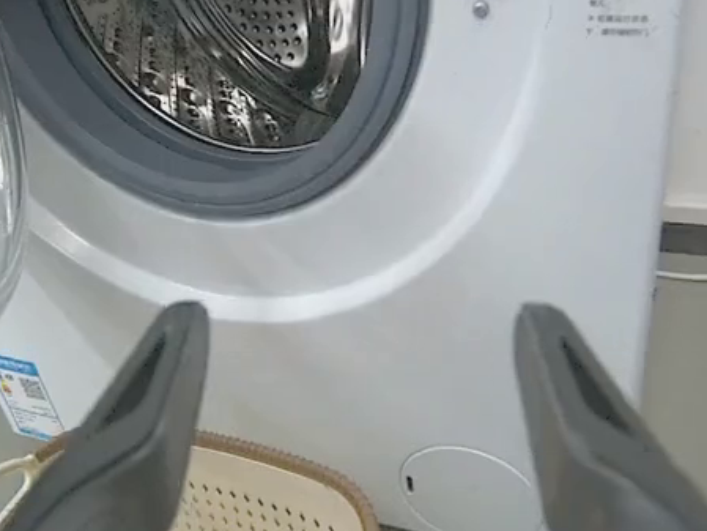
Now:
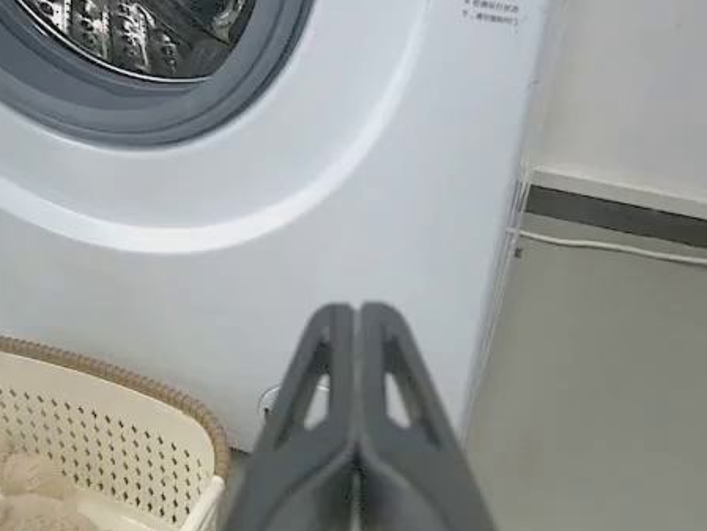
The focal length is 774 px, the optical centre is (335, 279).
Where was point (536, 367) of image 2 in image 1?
[689, 413]
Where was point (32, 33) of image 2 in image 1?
[146, 121]
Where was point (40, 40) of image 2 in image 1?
[154, 126]
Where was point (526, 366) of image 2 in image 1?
[678, 412]
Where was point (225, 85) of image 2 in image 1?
[342, 142]
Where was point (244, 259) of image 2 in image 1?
[374, 318]
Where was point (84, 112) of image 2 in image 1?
[203, 189]
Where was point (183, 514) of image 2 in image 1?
out of view
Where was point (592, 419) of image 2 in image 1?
out of view
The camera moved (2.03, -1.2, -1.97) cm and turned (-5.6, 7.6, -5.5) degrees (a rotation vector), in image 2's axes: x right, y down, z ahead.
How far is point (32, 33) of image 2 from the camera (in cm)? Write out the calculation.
In image 1: (146, 121)
Lens distortion: small
With the camera's turn undone = (146, 121) rotated by (5.6, -7.6, 5.5) degrees = (47, 8)
Shift in y = 8 - 33 = -25 px
Pixels from centre = 8 - 279 = -271 px
Depth = (focal length × move down - pixels from centre × move ahead) / shift = (774 × (-1.2) - (-271) × (-1.97)) / (-25) = (-928.8 - 533.87) / (-25) = -1462.67 / (-25) = 58.5 cm
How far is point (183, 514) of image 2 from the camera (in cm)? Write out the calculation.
In image 1: out of view, so can't triangulate
Depth by eye ≈ 63.9 cm
